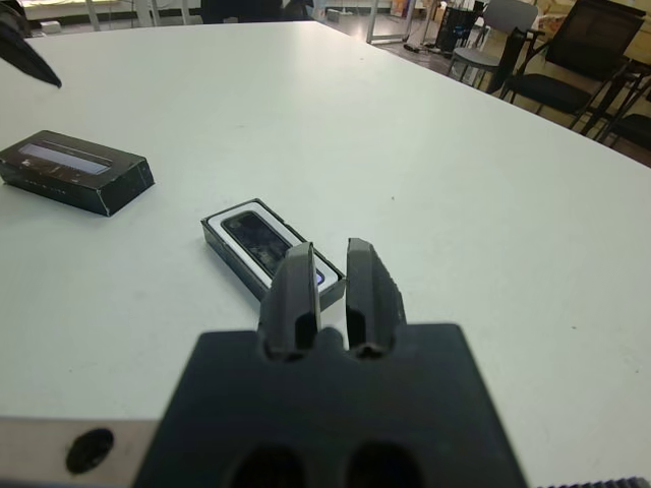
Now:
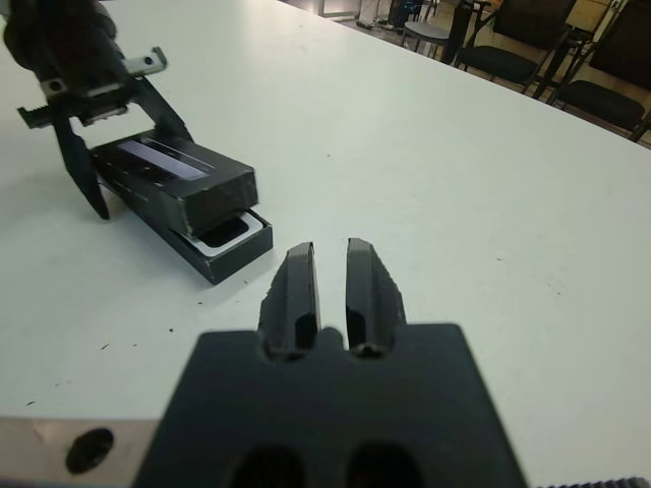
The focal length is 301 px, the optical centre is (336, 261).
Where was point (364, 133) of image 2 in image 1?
[423, 175]
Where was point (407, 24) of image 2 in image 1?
[456, 50]
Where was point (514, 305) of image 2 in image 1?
[585, 384]
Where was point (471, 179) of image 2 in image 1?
[535, 232]
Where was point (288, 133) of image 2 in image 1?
[348, 172]
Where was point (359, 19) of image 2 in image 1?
[407, 42]
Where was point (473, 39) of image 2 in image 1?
[524, 67]
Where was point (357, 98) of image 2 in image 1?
[415, 136]
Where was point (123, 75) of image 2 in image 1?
moved
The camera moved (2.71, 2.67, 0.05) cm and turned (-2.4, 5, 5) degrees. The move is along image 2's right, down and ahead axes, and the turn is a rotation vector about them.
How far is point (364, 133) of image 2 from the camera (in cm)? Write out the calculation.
In image 1: (423, 175)
Lens distortion: small
With the camera's turn undone = (423, 175) rotated by (2.4, -5, -5) degrees = (388, 157)
Disparity in x = 388 - 364 = 24 px
Pixels from centre = 388 - 336 = 52 px
Depth = (focal length · move right - pixels from centre · move ahead) / disparity = (301 · 2.71 - 52 · 0.05) / 24 = (815.71 - 2.6) / 24 = 813.11 / 24 = 33.9 cm
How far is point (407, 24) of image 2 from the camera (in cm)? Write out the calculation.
In image 1: (456, 50)
Lens distortion: small
With the camera's turn undone = (456, 50) rotated by (2.4, -5, -5) degrees = (411, 28)
Disparity in x = 411 - 407 = 4 px, too small to triangulate
Depth by eye ≈ 222.2 cm
